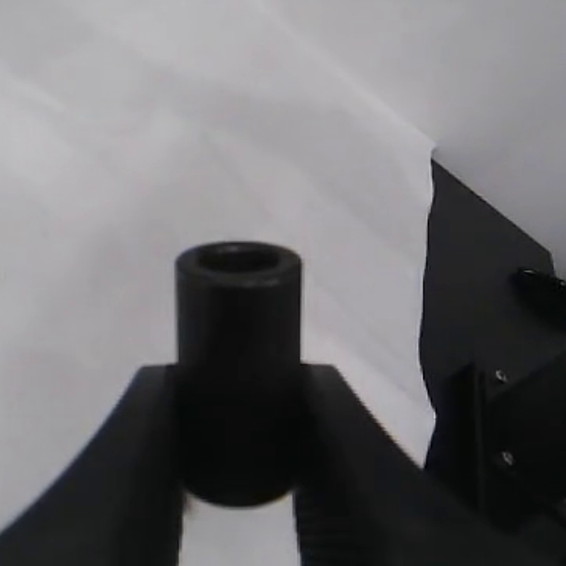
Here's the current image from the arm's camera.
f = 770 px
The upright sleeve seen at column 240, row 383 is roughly 1.8 centimetres across.
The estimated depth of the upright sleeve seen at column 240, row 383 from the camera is 10.5 centimetres.
